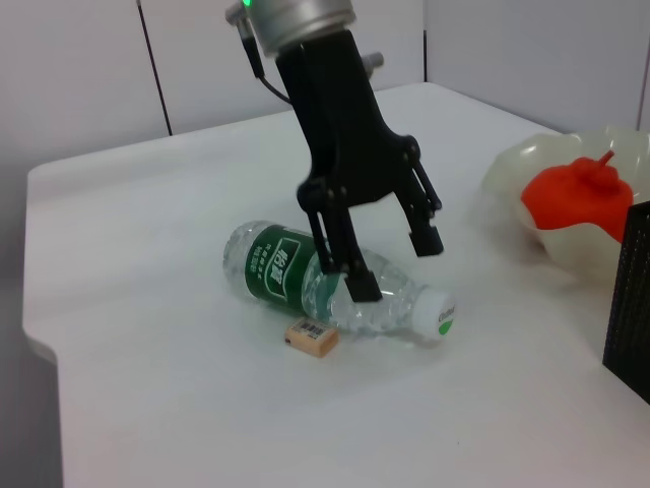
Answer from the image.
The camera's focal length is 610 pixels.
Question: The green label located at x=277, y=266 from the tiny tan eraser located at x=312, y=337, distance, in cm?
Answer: Around 5.6 centimetres

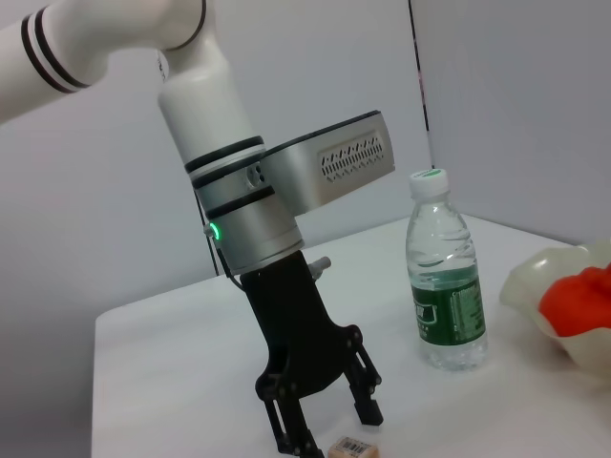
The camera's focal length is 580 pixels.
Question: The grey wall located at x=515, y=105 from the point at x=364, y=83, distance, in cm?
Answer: Around 25.7 centimetres

